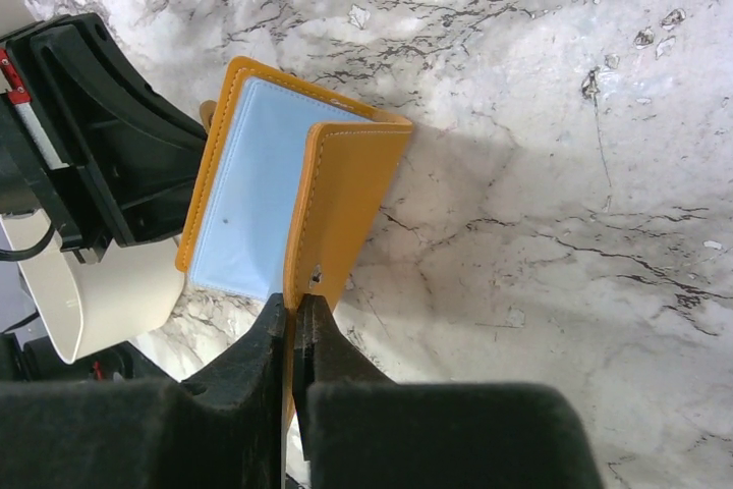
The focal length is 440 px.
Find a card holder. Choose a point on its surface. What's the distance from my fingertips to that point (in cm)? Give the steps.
Where the fingertips would meet: at (298, 302), depth ≈ 14.9 cm
Card holder: at (244, 254), depth ≈ 16.3 cm
Forward = object depth - fingertip depth = 16.3 - 14.9 = 1.4 cm
Right of the fingertips ≈ -2.1 cm
Down from the fingertips ≈ -1.6 cm
Total distance = √(forward² + right² + down²) = √(1.4² + (-2.1)² + (-1.6)²) = 3.0 cm
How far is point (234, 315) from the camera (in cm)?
30.2
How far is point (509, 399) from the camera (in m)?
0.033
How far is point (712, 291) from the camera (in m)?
0.127
